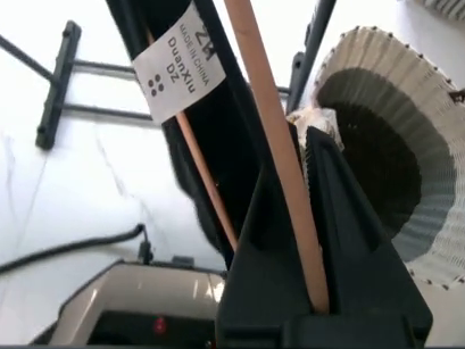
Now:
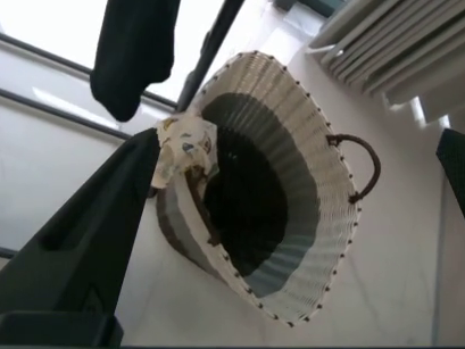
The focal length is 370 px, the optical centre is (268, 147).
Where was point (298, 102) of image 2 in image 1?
[411, 65]
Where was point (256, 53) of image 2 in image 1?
[358, 29]
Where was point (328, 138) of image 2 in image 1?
[451, 95]
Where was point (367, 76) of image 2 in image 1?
out of view
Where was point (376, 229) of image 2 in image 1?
out of view
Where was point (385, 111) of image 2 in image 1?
out of view
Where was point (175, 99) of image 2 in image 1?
[287, 84]
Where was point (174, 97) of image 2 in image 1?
[286, 83]
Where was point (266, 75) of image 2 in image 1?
[372, 46]
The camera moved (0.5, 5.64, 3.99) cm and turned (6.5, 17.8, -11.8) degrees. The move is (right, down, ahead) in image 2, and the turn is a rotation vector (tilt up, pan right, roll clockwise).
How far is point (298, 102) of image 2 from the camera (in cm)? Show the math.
Same point in image 1: (411, 65)
Lens distortion: small
With the camera's turn undone = (411, 65) rotated by (-6.5, -17.8, 11.8) degrees = (297, 129)
Disparity in y = 129 − 102 = 27 px
Pixels from centre = 129 − 147 = -18 px
Depth = (focal length × move down − pixels from centre × move ahead) / disparity = (370 × 5.64 − (-18) × 3.99) / 27 = (2086.8 − (-71.82)) / 27 = 2158.62 / 27 = 79.9 cm
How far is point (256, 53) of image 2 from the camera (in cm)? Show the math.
Same point in image 1: (358, 29)
Lens distortion: small
With the camera's turn undone = (358, 29) rotated by (-6.5, -17.8, 11.8) degrees = (258, 85)
Disparity in y = 85 − 53 = 32 px
Pixels from centre = 85 − 147 = -62 px
Depth = (focal length × move down − pixels from centre × move ahead) / disparity = (370 × 5.64 − (-62) × 3.99) / 32 = (2086.8 − (-247.38)) / 32 = 2334.18 / 32 = 72.9 cm
